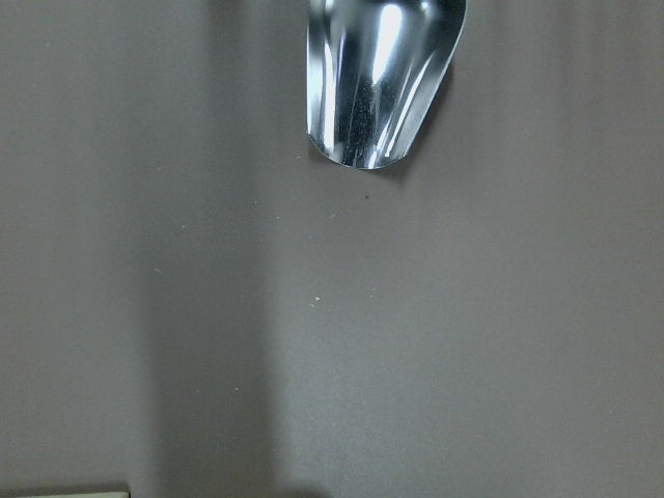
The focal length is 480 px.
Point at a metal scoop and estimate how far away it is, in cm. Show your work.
Location: (379, 54)
Opposite edges: (307, 84), (439, 84)
Apparent size = 439 - 307 = 132 px
True size: about 8.6 cm
Distance from the camera = focal length * true size / apparent size = 480 * 8.6 / 132 = 31.3 cm
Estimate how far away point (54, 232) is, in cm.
34.1
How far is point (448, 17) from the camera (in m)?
0.298
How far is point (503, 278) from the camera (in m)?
0.342
